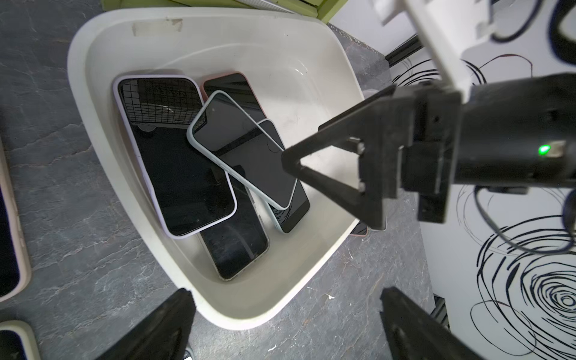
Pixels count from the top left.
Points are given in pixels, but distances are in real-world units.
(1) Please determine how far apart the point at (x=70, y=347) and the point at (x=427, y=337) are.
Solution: About 259 millimeters
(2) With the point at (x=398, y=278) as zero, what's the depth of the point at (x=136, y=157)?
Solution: About -297 millimeters
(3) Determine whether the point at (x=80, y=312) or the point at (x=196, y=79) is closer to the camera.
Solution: The point at (x=80, y=312)
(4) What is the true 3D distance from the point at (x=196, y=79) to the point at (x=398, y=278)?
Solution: About 554 millimeters
